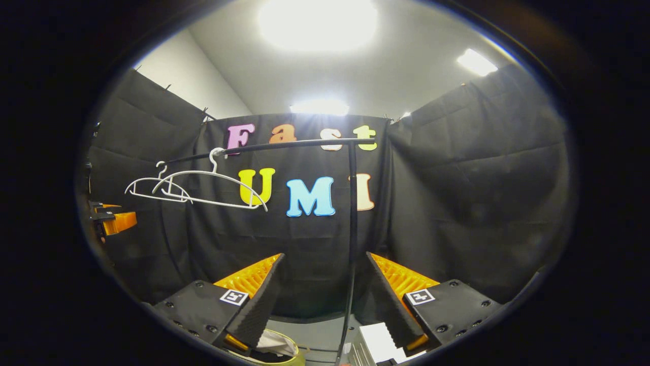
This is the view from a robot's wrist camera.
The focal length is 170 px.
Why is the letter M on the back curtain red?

The letter M is blue, not red.

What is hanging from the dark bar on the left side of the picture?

Pale clothes hangers

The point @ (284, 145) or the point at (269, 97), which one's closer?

The point at (269, 97) and the point @ (284, 145) differ in depth, and the closer of them is the point @ (284, 145).

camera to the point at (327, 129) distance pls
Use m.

The estimated depth of the point at (327, 129) from the camera is 1.30 m.

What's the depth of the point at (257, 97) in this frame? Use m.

The point at (257, 97) has a depth from the camera of 2.27 m.

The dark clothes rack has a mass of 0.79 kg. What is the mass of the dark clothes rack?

The dark clothes rack has a mass of 0.79 kg.

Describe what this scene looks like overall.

A fisheye view shows a space enclosed by black curtains under bright ceiling lights, with colourful letters on the back curtain. Pale clothes hangers hang from a dark rack in front of it. The two jaws of a gripper, with orange inner parts, reach in from the bottom of the view.

